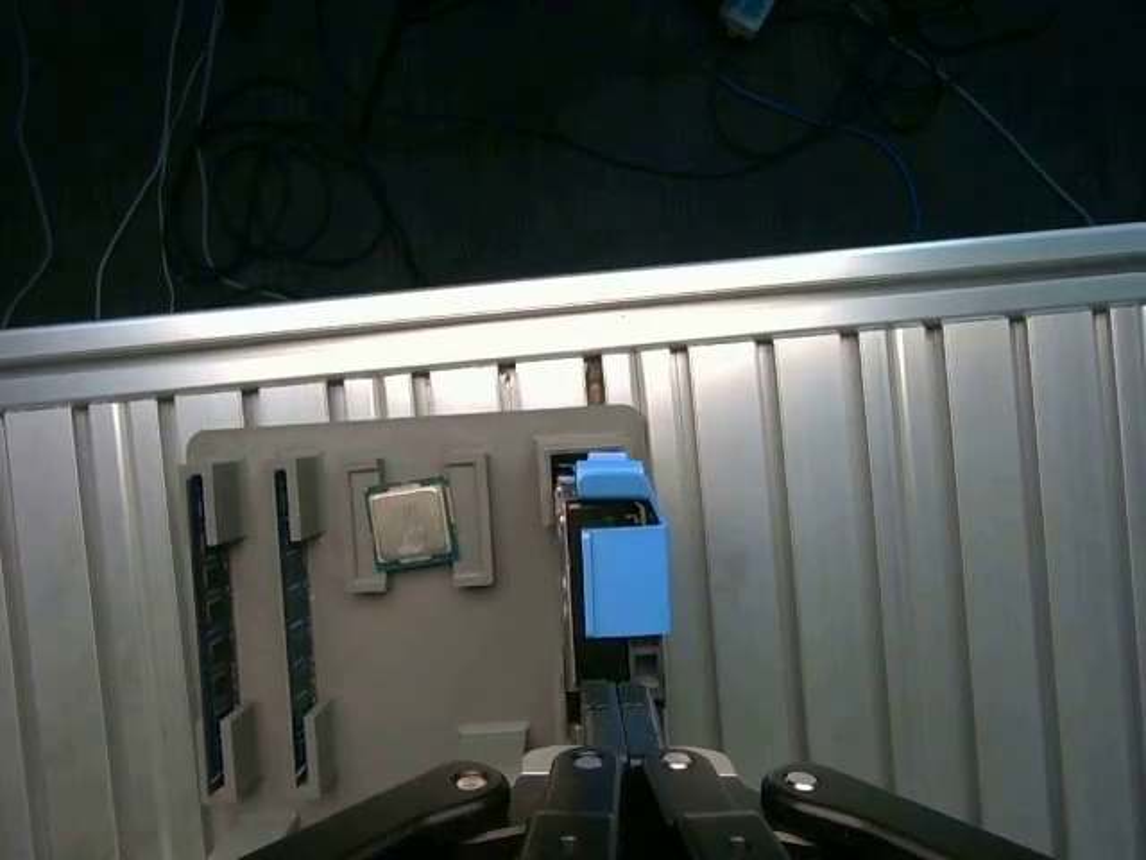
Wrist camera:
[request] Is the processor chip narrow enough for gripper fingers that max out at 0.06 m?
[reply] Yes
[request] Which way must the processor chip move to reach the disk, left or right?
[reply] Right
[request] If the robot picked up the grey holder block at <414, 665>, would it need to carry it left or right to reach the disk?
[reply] Right
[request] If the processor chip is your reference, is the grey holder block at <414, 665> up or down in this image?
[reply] Down
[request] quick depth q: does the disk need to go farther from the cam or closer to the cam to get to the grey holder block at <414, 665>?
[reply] Farther
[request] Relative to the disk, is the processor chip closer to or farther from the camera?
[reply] Farther
